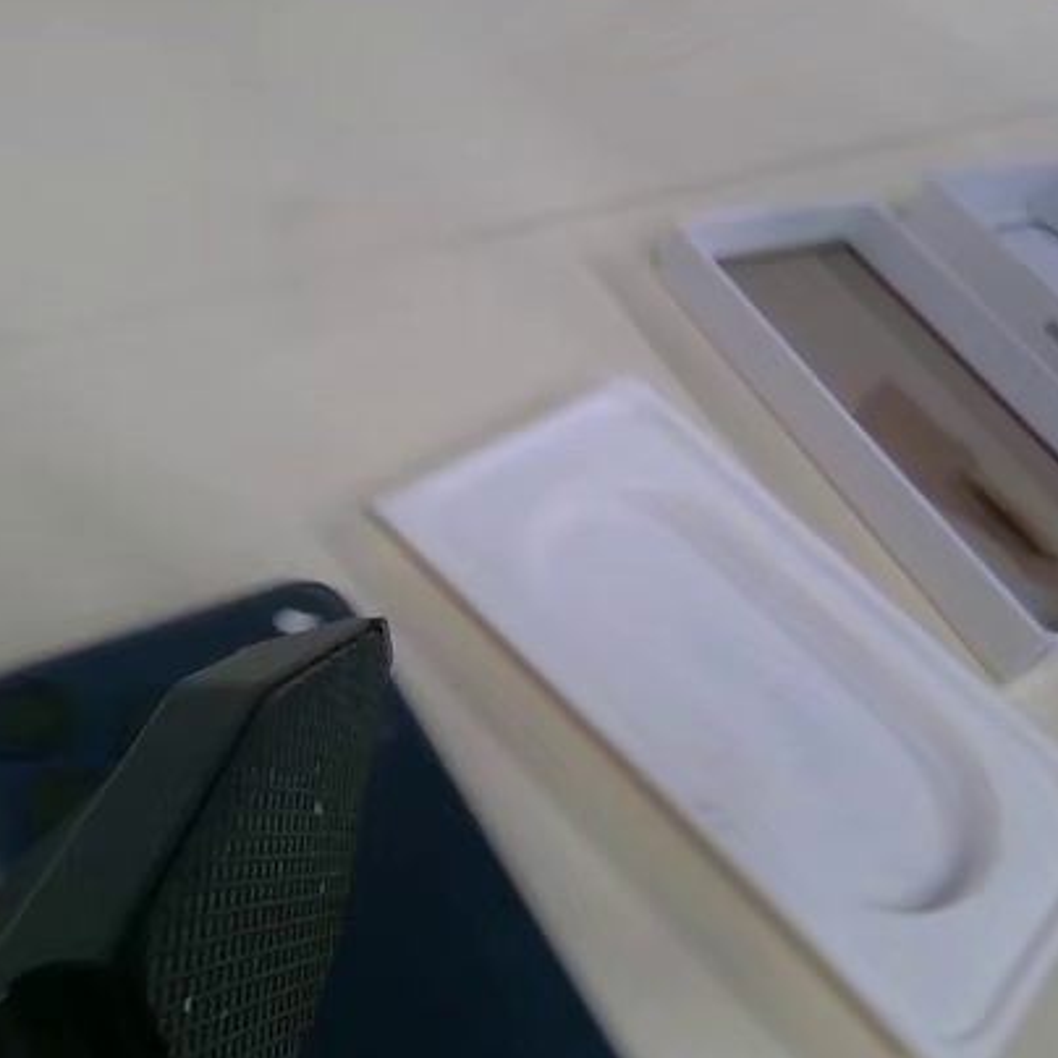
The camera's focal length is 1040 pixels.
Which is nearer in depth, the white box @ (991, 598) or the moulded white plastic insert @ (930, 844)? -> the moulded white plastic insert
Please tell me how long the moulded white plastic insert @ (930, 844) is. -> 179 mm
